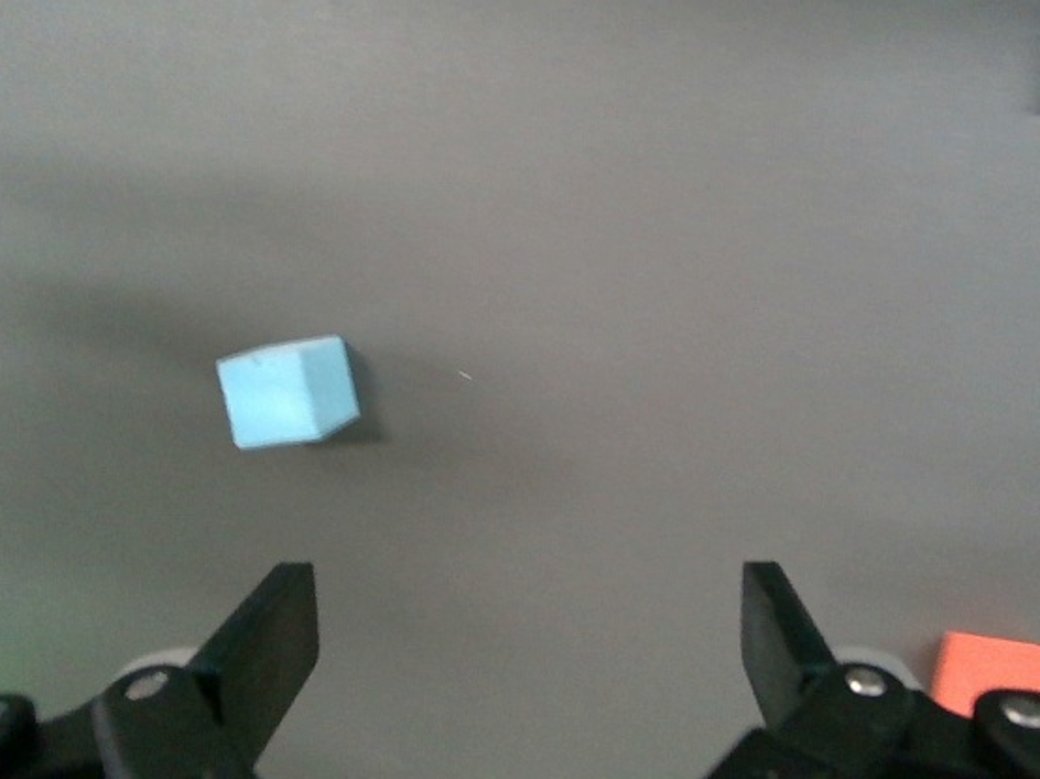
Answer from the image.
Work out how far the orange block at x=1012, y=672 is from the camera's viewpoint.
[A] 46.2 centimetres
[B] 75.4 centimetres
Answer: [A] 46.2 centimetres
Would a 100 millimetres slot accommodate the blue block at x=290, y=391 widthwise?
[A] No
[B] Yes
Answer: [B] Yes
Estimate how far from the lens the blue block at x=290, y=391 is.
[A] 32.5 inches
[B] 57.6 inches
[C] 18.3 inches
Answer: [C] 18.3 inches
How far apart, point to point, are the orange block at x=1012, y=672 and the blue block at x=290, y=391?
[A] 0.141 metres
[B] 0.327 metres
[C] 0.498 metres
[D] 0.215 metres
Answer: [C] 0.498 metres
